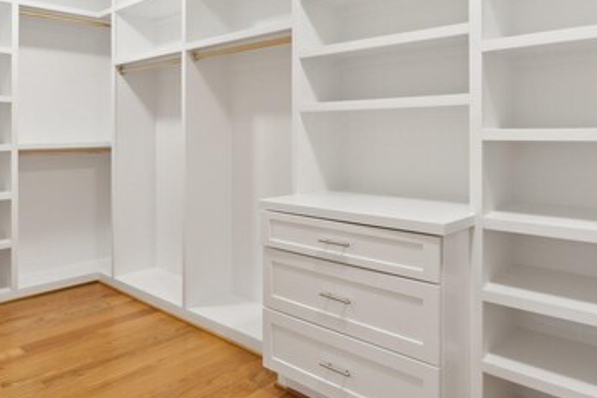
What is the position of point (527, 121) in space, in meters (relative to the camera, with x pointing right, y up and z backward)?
(0.89, 0.31, -1.93)

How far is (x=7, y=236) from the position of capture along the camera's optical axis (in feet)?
11.4

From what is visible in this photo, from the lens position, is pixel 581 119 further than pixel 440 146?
No

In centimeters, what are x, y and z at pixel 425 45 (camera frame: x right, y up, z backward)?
(54, 65, -207)

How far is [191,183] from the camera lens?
3.05 metres

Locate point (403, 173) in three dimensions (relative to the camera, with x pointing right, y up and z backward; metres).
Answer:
(0.49, 0.13, -2.33)

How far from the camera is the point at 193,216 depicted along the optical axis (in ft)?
10.1

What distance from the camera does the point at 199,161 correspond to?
3.08 meters

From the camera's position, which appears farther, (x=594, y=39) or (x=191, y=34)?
(x=191, y=34)

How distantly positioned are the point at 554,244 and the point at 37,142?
3.38m

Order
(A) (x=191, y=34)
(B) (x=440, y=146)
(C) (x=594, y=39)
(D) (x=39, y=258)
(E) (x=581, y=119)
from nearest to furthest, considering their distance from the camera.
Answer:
(C) (x=594, y=39), (E) (x=581, y=119), (B) (x=440, y=146), (A) (x=191, y=34), (D) (x=39, y=258)

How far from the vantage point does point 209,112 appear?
10.2 feet

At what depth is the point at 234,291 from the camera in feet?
10.9

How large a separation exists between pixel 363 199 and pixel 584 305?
931 millimetres

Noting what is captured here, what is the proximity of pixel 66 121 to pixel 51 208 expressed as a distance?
67 cm

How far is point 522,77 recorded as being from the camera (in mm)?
1935

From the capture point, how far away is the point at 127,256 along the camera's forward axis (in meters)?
3.79

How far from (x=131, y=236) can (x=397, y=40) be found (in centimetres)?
263

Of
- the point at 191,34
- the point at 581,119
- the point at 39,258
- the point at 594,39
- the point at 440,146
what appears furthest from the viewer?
the point at 39,258

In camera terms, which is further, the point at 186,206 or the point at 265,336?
the point at 186,206

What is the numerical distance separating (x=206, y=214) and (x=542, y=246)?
75.9 inches

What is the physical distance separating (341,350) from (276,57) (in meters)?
1.68

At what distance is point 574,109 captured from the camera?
1820 mm
